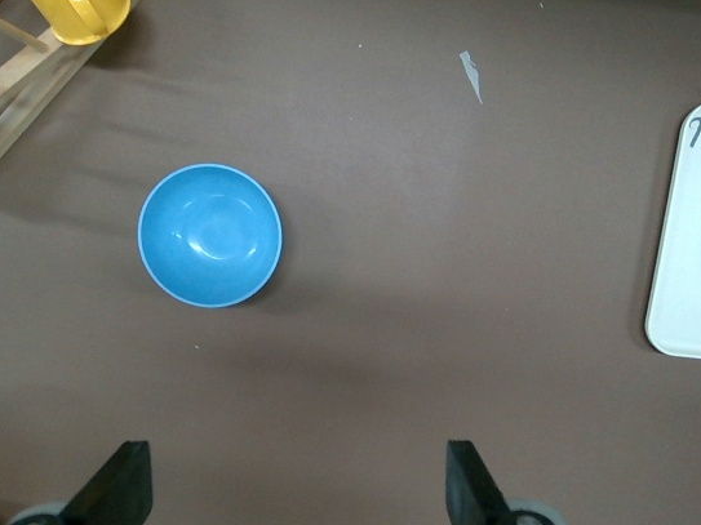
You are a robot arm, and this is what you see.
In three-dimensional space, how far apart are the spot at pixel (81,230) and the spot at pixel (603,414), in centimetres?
58.9

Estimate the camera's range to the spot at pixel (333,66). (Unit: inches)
19.6

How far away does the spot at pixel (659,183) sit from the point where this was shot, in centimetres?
52.5

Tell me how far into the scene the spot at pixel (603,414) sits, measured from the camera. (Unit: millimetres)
550

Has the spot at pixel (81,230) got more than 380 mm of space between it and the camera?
yes

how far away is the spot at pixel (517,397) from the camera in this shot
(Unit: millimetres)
544

